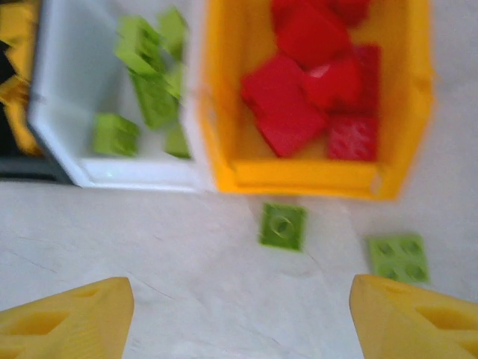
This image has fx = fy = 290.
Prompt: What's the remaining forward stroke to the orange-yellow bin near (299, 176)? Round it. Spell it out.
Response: ten centimetres

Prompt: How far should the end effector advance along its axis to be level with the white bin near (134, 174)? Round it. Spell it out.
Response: thirteen centimetres

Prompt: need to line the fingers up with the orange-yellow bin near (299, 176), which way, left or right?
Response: right

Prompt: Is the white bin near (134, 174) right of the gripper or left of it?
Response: left

